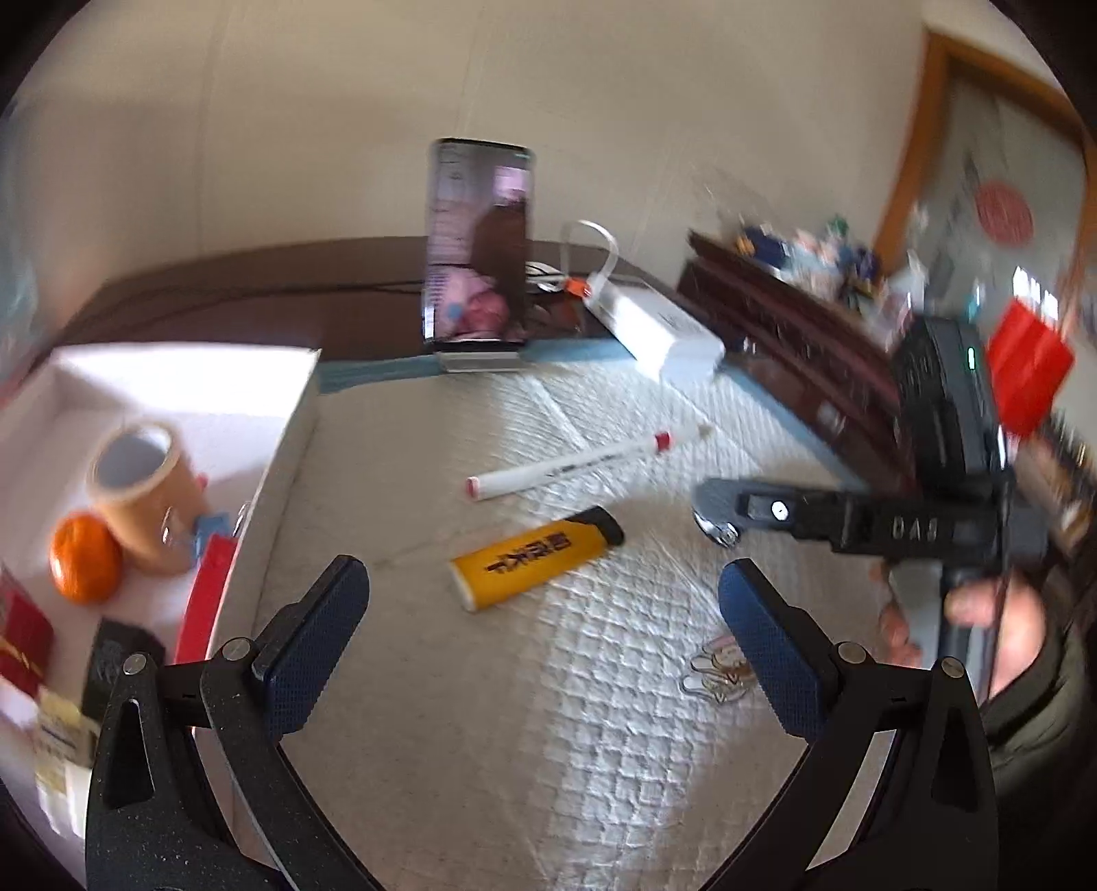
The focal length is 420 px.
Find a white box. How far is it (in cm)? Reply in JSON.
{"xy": [241, 406], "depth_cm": 20.0}
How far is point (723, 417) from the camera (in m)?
0.315
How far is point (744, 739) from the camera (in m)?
0.125
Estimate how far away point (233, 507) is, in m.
0.156
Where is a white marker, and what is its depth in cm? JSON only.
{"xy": [508, 480], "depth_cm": 20.1}
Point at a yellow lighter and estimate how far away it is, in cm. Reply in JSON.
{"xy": [508, 567], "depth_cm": 16.0}
